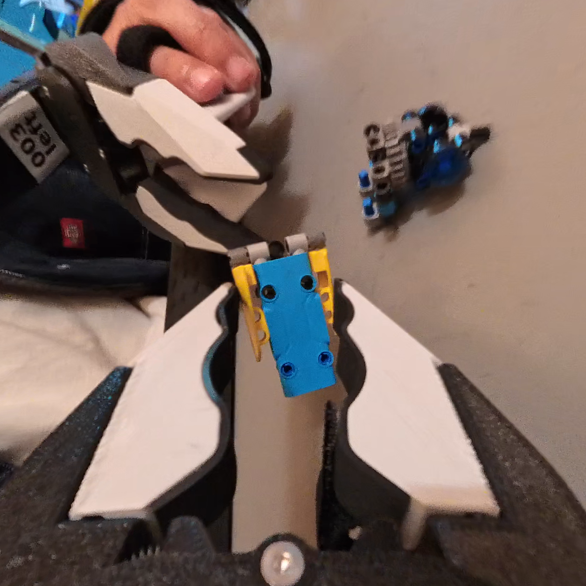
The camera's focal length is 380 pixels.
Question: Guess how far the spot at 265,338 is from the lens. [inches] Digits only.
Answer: 5.8

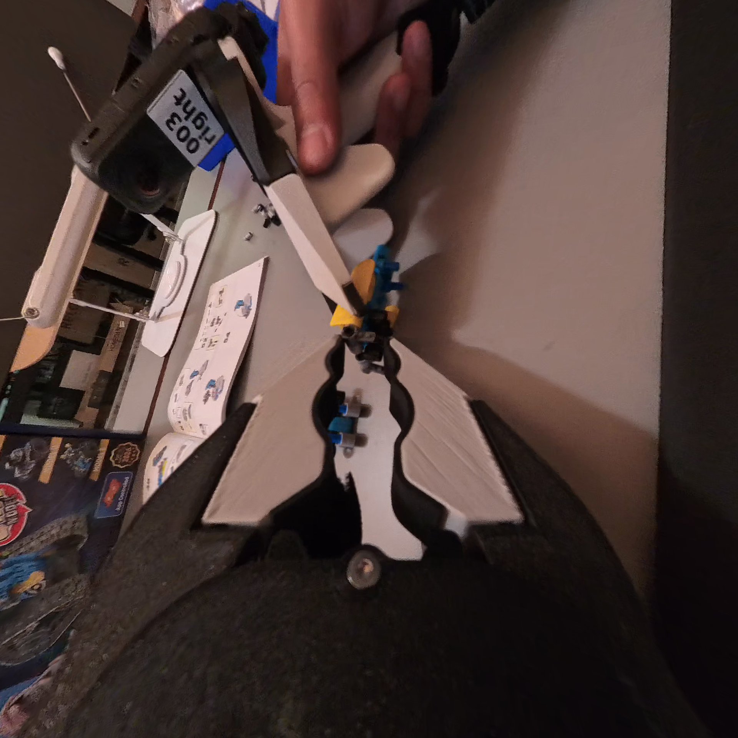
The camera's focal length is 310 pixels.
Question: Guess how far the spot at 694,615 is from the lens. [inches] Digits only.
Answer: 3.1

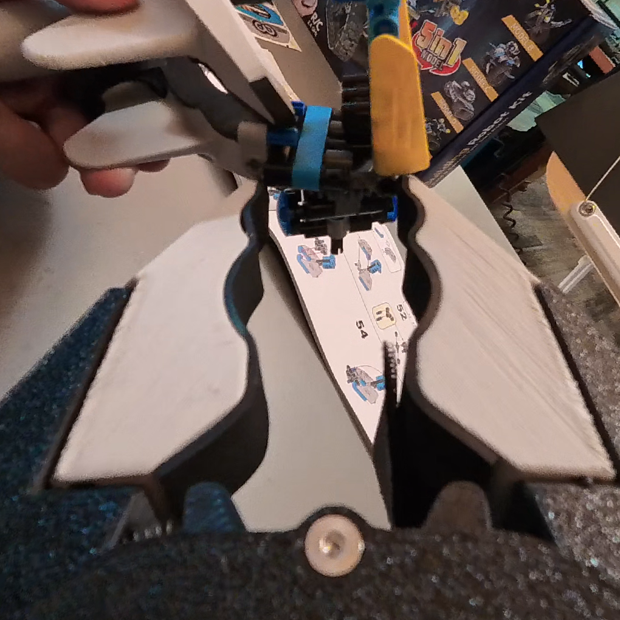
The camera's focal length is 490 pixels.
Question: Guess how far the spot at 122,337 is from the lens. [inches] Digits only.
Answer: 3.4

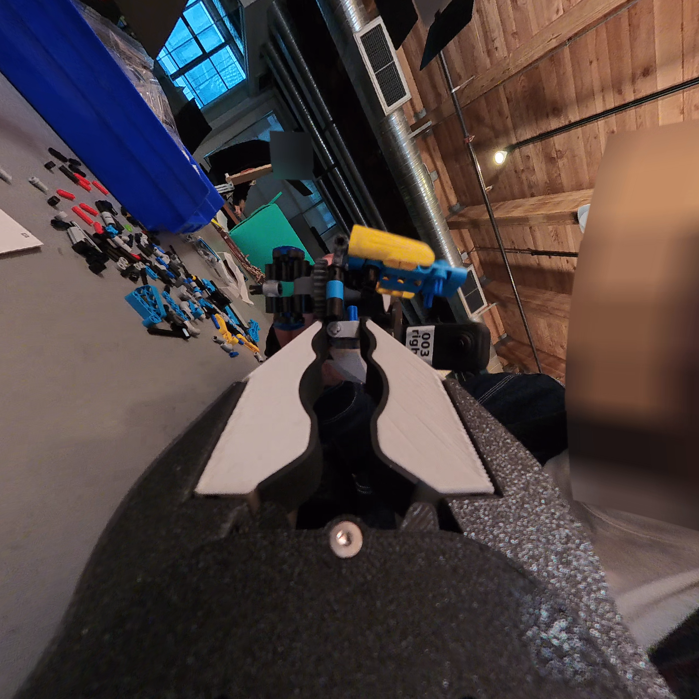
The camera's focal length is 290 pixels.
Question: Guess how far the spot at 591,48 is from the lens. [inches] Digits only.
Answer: 81.0

